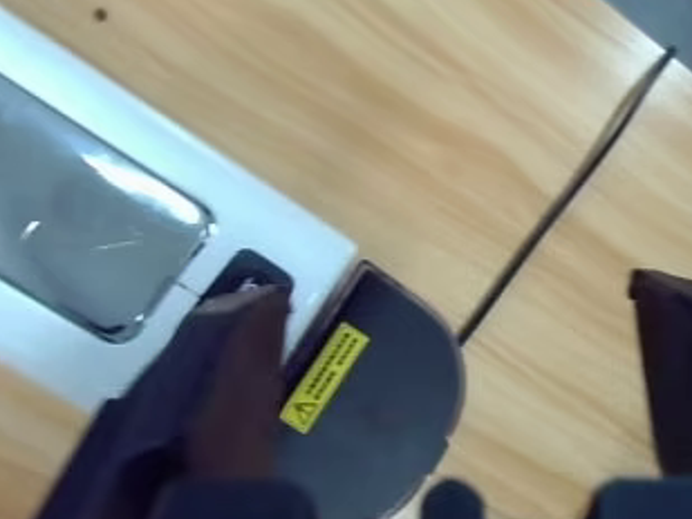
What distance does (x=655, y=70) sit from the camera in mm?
497

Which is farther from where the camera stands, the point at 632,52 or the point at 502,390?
the point at 632,52

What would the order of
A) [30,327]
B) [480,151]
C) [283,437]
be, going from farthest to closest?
[480,151] > [283,437] > [30,327]

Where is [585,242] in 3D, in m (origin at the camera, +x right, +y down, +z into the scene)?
(0.173, -0.013, 0.466)

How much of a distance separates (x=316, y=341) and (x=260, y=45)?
27.0 cm

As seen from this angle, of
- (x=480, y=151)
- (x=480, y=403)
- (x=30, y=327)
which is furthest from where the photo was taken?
(x=480, y=151)

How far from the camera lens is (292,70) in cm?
46.8

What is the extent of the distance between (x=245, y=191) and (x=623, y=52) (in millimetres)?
387

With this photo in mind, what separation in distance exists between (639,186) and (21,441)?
1.443ft

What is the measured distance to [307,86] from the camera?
0.467 m

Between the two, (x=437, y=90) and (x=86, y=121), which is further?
(x=437, y=90)

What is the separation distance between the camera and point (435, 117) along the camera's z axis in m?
0.473

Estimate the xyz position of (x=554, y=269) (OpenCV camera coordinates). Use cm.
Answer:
(14.7, 0.6, 45.9)

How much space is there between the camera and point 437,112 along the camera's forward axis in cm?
47.4

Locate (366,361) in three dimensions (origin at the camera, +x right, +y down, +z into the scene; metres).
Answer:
(0.008, 0.041, 0.265)

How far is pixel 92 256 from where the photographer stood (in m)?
0.212

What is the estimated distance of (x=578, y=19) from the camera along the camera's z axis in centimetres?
50.0

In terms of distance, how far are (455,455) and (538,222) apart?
0.174 m

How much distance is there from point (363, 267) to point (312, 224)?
43 millimetres

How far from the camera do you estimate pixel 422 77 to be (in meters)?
0.478

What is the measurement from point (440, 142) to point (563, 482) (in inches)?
9.93

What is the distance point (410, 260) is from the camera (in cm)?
45.1
